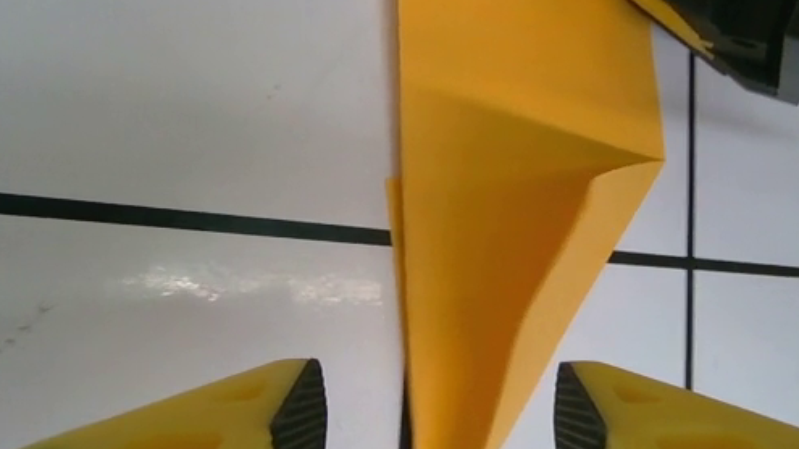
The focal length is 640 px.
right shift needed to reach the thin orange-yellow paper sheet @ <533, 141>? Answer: yep
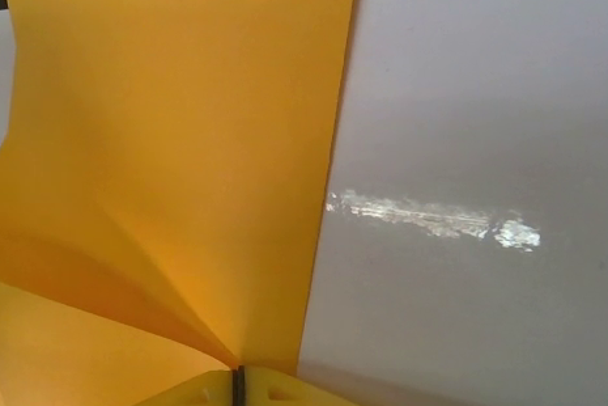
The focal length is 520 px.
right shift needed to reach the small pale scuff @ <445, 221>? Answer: yep
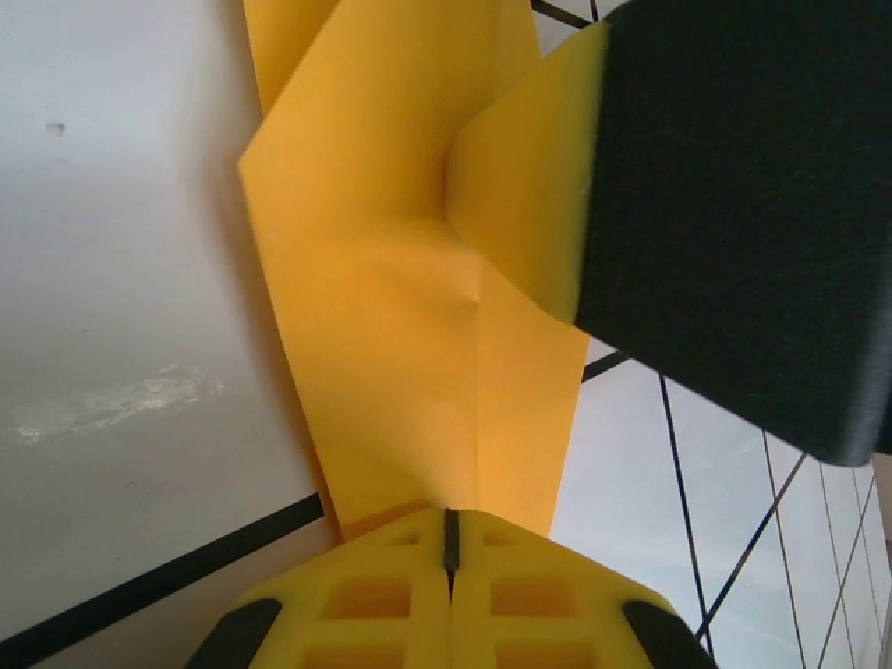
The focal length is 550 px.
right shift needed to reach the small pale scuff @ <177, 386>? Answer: nope
